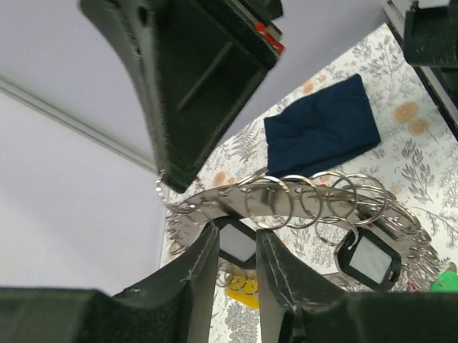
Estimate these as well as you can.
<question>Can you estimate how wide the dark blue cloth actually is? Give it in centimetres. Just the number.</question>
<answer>21.1</answer>
